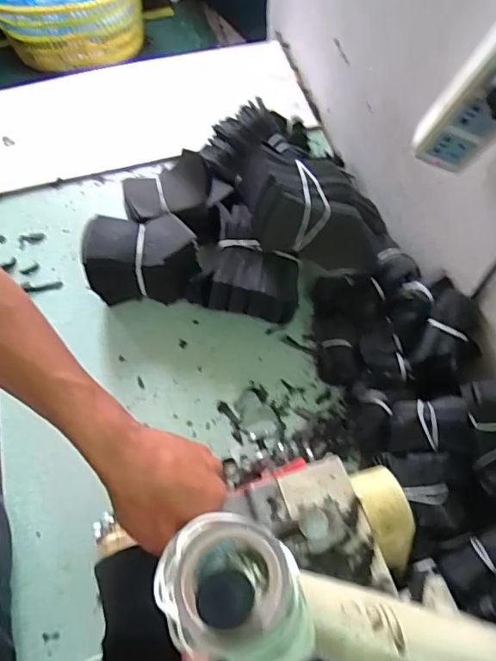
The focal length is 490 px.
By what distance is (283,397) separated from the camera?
0.60 m

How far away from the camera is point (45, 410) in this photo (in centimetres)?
33.4

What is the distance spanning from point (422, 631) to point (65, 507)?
1.303 feet

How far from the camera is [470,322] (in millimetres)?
522

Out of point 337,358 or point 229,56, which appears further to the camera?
point 229,56

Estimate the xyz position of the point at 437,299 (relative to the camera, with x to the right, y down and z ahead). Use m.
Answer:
(0.211, -0.035, 0.545)

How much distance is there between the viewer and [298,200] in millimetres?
520

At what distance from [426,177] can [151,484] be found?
1.606 feet

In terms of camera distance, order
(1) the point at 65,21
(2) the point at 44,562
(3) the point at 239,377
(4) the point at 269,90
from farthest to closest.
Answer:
(1) the point at 65,21 > (4) the point at 269,90 > (3) the point at 239,377 > (2) the point at 44,562

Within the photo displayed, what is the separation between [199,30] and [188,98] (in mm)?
1223

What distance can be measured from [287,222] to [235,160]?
0.18 m

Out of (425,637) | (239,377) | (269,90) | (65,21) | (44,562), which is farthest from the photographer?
(65,21)

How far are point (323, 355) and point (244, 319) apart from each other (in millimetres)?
116

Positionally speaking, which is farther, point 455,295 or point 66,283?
point 66,283

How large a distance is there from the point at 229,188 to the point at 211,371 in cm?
25.1

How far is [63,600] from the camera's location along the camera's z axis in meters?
0.49

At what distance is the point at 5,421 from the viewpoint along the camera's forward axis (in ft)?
1.86

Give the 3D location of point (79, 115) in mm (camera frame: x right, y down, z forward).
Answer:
(-291, -371, 847)

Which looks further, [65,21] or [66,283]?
[65,21]

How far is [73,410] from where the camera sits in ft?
1.06

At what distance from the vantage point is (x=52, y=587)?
49.7 cm

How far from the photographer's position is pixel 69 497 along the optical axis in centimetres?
53.9

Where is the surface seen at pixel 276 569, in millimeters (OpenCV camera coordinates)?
(12, 100, 206)
